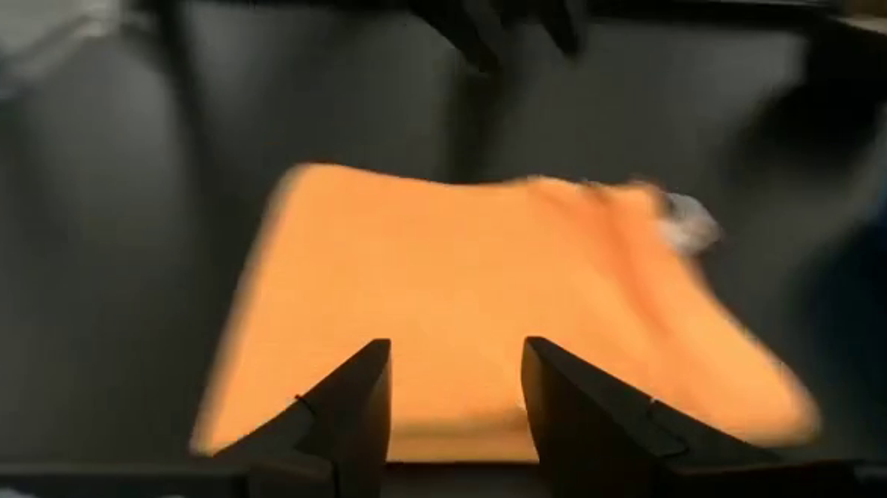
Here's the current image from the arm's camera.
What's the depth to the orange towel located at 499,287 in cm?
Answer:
22.1 cm
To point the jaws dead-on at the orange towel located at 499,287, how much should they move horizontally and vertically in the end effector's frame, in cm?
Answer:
right: 2.9 cm, then down: 2.8 cm
